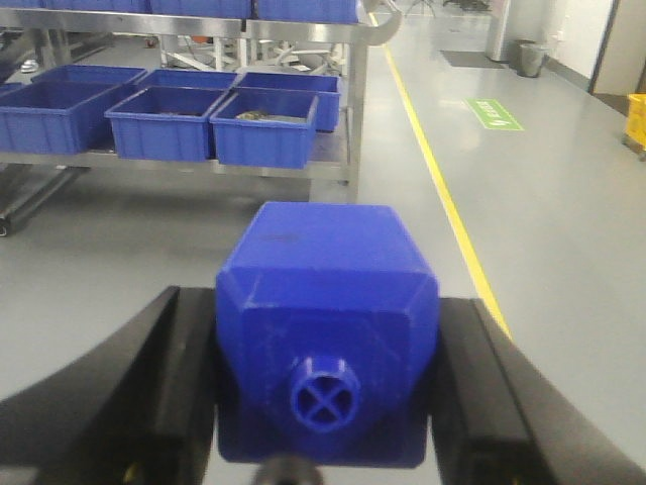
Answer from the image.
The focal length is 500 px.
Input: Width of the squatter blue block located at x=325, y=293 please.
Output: That'd be about 1.6 in.
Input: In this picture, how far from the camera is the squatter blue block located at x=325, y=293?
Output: About 3.6 in.
